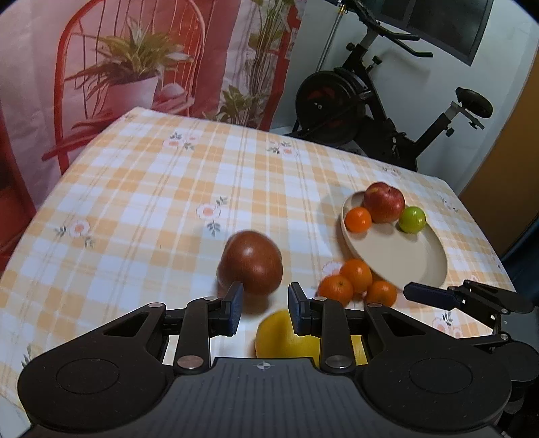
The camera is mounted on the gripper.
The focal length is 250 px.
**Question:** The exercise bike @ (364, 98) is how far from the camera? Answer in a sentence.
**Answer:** The z-distance from the camera to the exercise bike @ (364, 98) is 112.5 centimeters.

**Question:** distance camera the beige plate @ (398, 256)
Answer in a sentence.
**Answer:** Measured from the camera, the beige plate @ (398, 256) is 32.8 centimeters away.

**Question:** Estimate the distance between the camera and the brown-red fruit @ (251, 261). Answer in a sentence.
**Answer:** The brown-red fruit @ (251, 261) is at a depth of 20.5 centimeters.

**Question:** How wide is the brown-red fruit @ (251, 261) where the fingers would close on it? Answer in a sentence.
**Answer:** The real width of the brown-red fruit @ (251, 261) is roughly 5.5 centimeters.

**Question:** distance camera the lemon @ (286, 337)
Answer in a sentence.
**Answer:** The image puts the lemon @ (286, 337) at a depth of 17.2 centimeters.

